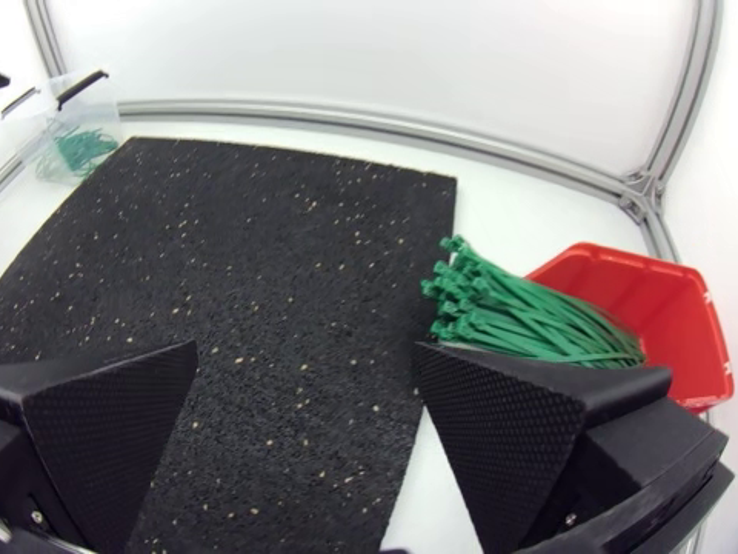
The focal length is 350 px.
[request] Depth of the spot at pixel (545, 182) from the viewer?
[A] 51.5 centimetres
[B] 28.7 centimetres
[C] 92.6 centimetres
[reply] A
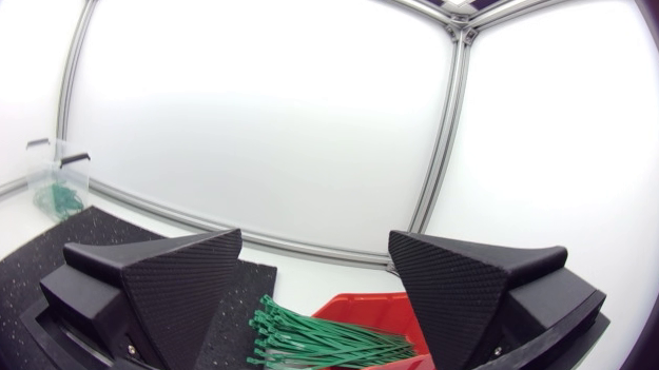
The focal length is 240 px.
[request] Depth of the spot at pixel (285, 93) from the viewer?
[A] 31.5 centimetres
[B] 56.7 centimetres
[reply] B
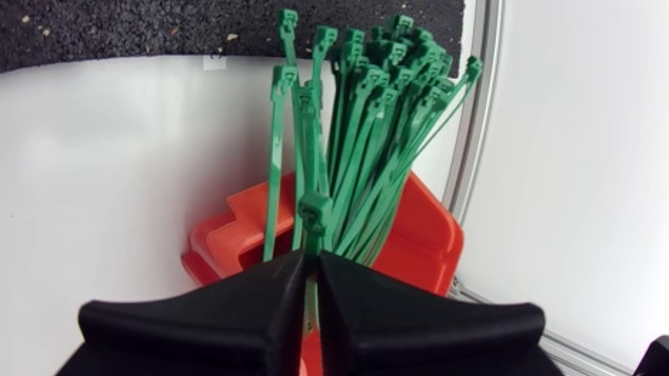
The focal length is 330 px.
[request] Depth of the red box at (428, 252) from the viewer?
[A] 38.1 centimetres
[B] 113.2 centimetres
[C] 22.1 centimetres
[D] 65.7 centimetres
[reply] C
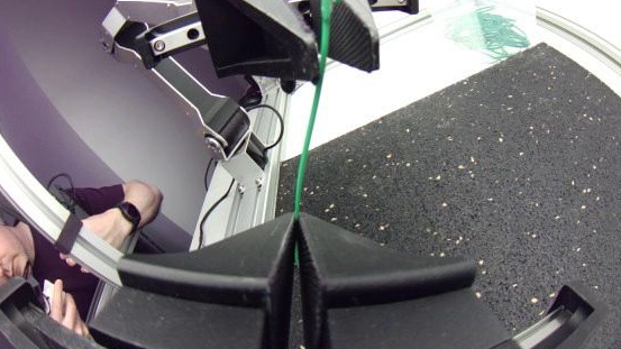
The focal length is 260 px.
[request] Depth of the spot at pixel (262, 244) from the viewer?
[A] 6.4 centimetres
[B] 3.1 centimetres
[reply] A
